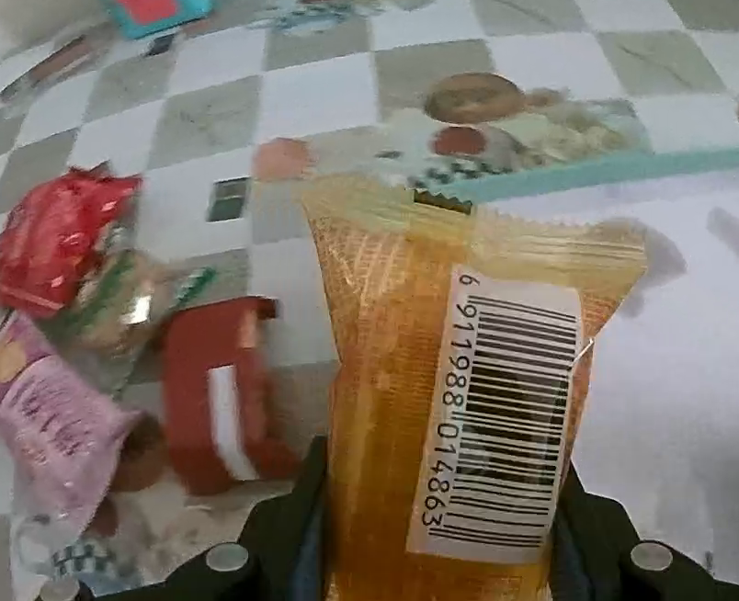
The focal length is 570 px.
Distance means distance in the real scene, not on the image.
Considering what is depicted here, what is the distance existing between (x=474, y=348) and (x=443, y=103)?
0.218 m

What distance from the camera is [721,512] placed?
16.9 cm

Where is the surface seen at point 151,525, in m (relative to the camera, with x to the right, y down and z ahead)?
(-0.092, 0.091, 0.208)

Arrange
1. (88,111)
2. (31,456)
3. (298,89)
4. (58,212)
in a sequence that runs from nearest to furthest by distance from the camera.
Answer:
(31,456) → (58,212) → (298,89) → (88,111)

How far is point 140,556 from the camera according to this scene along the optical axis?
202 mm

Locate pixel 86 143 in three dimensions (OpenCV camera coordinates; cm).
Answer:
(-18.1, -9.8, 31.7)

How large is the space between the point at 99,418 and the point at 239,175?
138 millimetres

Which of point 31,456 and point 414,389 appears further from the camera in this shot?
point 31,456

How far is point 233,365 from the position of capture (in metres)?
0.205

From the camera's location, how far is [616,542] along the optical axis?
77mm

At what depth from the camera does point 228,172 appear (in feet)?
0.920

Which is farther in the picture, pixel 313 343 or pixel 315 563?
pixel 313 343

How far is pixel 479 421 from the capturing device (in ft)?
0.289

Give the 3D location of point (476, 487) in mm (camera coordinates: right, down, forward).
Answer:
(17, 30, 87)

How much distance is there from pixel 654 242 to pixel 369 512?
0.190m

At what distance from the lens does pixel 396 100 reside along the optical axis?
28.3 centimetres

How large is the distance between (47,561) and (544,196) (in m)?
0.273

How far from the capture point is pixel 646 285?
214mm

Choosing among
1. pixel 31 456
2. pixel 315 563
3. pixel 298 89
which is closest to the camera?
pixel 315 563

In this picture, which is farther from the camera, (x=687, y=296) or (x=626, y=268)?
(x=687, y=296)

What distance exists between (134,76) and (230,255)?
0.181 metres

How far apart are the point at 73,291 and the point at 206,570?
203mm

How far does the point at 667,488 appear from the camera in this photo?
0.178m
